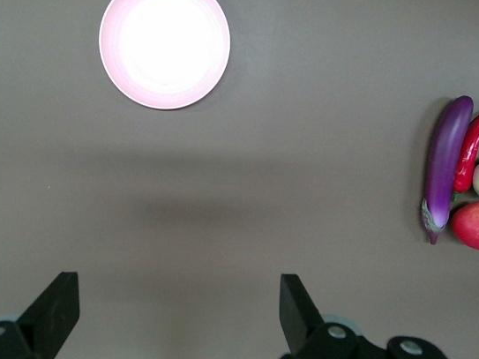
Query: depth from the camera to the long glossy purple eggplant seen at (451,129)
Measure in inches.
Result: 21.0 in.
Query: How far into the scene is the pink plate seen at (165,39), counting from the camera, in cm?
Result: 52.7 cm.
